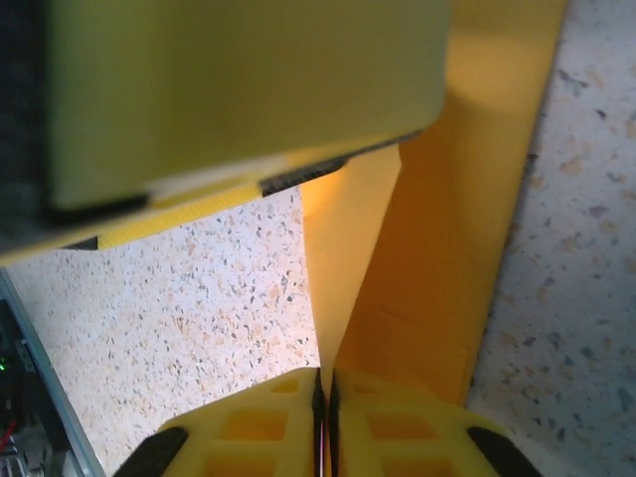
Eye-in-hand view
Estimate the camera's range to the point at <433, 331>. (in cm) 9.5 centimeters
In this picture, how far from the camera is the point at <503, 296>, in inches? 3.5 inches
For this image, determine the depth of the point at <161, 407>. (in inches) 7.4 inches
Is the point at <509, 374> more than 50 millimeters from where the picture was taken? yep
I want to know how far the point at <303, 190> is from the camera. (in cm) 12.4 centimeters
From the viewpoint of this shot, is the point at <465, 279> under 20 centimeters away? yep
